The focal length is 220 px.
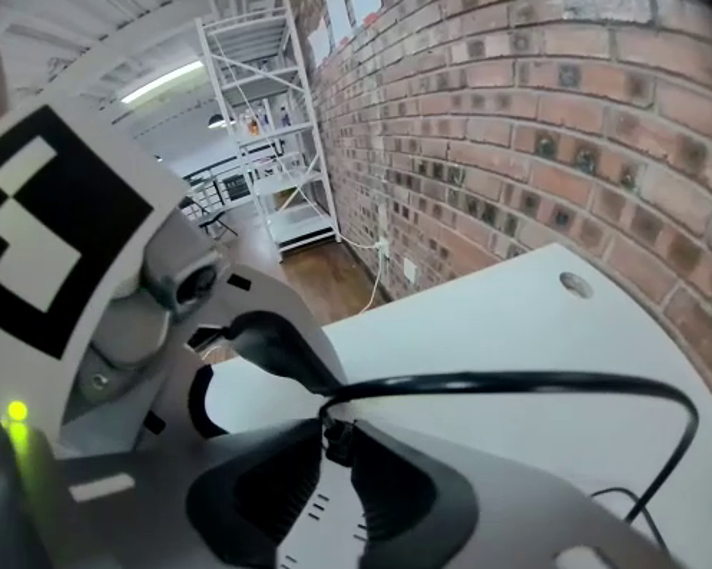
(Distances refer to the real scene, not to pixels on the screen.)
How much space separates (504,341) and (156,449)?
0.918 ft

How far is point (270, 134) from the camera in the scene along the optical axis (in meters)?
1.352

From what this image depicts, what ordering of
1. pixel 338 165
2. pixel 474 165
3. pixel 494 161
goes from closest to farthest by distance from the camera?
pixel 494 161, pixel 474 165, pixel 338 165

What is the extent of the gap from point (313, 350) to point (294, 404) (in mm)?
73

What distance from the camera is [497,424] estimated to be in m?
0.133

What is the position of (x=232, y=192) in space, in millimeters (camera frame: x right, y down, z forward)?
(-2245, -1767, 3573)

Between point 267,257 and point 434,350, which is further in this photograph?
point 267,257

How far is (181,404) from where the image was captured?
0.077 m

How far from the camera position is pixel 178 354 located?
0.277 ft

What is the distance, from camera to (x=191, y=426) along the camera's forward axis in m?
0.076

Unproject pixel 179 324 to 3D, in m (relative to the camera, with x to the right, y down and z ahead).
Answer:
(-0.089, 0.018, 0.088)

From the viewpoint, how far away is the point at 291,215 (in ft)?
7.404

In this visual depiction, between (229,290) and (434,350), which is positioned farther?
(434,350)

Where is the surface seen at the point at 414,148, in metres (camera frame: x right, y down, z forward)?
(0.190, -0.438, 0.642)

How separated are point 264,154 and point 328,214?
2321 millimetres

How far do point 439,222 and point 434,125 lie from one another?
28.4 cm

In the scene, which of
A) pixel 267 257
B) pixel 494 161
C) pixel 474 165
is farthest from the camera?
pixel 267 257

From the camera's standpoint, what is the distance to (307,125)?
4.623 feet

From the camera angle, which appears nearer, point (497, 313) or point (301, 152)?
point (497, 313)

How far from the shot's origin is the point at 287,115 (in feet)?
5.495

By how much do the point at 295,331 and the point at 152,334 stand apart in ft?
0.262

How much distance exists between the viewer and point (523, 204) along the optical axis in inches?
14.86
